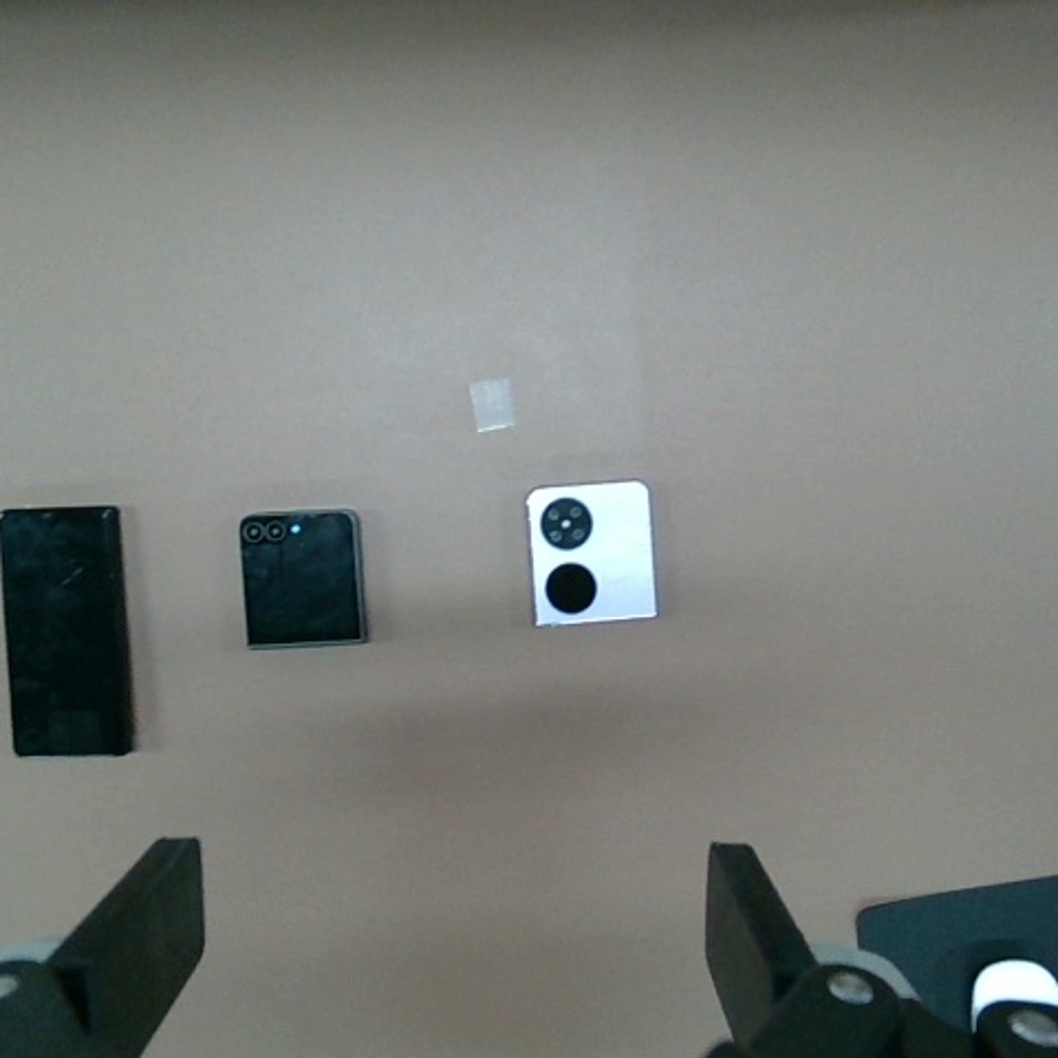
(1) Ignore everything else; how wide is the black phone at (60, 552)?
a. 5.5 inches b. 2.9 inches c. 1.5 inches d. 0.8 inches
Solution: b.
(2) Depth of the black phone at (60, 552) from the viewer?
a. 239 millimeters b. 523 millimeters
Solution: b.
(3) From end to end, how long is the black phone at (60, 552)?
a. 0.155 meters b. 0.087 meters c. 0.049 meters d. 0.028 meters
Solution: a.
